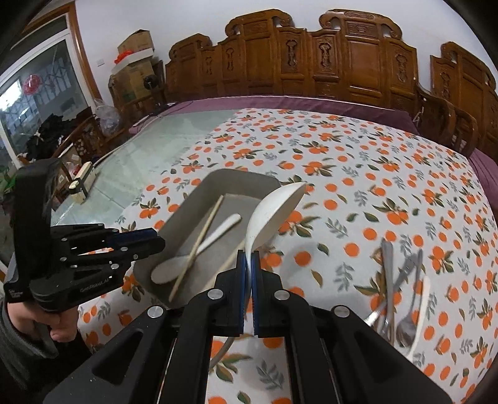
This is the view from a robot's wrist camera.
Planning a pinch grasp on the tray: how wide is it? 0.095 m
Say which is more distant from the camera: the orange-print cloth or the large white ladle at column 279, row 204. The orange-print cloth
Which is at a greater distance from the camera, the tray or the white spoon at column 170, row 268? The tray
